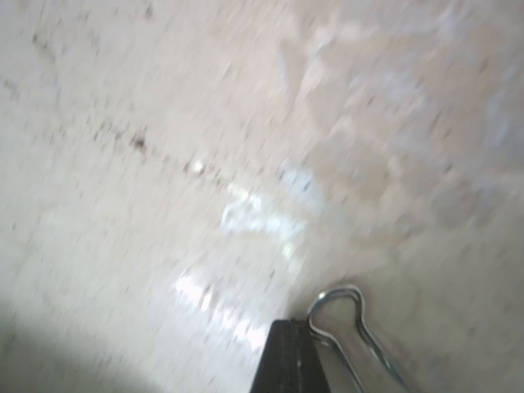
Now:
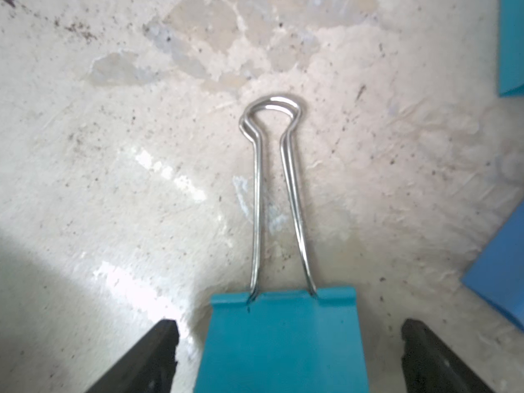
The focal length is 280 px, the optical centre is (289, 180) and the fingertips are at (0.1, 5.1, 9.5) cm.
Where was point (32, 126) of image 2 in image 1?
[169, 274]
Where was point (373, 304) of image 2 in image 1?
out of view
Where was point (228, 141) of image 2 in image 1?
[386, 308]
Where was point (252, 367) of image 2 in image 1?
out of view
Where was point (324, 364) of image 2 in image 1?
out of view
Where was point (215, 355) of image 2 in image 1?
out of view
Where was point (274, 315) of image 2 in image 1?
out of view
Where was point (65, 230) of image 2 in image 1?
[206, 388]
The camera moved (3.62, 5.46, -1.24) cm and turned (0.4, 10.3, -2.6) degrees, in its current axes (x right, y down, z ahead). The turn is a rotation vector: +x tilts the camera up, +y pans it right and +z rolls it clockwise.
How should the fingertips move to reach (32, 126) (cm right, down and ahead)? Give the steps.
Same point in image 1: (169, 274)
Lens distortion: small
Corrected for the turn = (169, 274) rotated by (-0.4, -10.3, 2.6) degrees = (98, 279)
Shift in y = 279 - 126 = 153 px
Pixels from centre = 279 - 180 = 99 px
Depth = (focal length * move down - pixels from centre * move ahead) / shift = (280 * 5.46 - 99 * (-1.24)) / 153 = (1528.8 - (-122.76)) / 153 = 1651.56 / 153 = 10.8 cm
Right of the camera = (x - centre x) * depth / focal length = (32 - 289) * 10.8 / 280 = -9.9 cm
Down from the camera = (y - centre y) * depth / focal length = (126 - 180) * 10.8 / 280 = -2.1 cm
Offset = (right, down, depth) - fingertips = (-9.9, -2.1, 10.8) - (0.1, 5.1, 9.5) = (-10.0, -7.2, 1.3) cm
Between the fingers? no
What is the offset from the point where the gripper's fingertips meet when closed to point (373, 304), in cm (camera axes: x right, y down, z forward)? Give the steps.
Same point in image 1: out of view, so can't triangulate
Estimated depth ≈ 10.0 cm
Right of the camera ≈ 3.0 cm
Down from the camera ≈ 4.1 cm
Offset = (right, down, depth) - fingertips = (3.0, 4.1, 10.0) - (0.1, 5.1, 9.5) = (2.9, -1.0, 0.5) cm
Between the fingers? maybe
